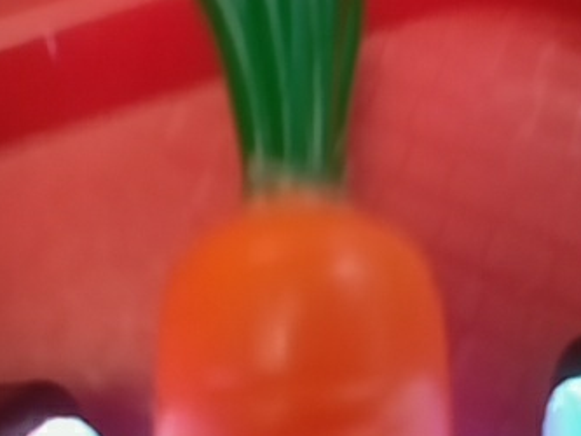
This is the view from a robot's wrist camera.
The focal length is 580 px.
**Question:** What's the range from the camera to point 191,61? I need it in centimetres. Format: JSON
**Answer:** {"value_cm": 10}

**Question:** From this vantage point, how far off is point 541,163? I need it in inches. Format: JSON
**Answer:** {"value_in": 4}

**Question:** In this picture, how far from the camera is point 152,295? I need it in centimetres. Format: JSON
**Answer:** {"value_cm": 9}

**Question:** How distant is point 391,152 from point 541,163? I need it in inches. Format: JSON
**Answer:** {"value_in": 1}

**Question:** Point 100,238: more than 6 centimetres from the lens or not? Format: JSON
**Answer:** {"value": true}

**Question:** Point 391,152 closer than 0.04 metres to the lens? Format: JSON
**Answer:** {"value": false}

